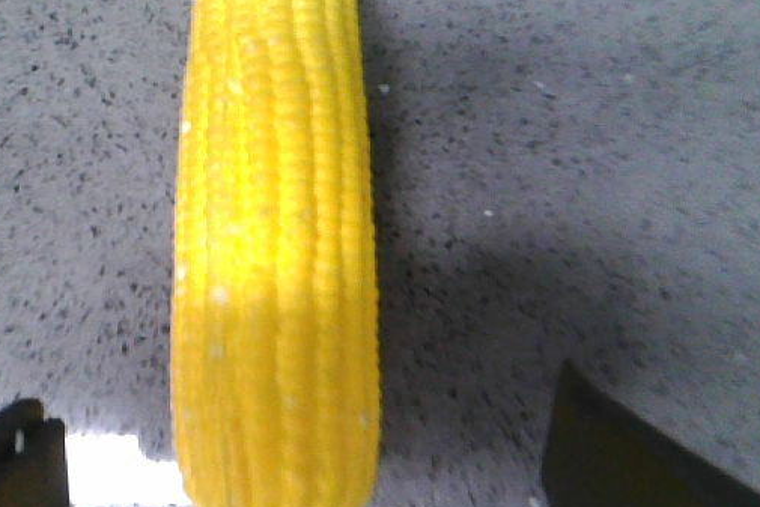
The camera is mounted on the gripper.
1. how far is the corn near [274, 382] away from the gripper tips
About 4.9 centimetres.
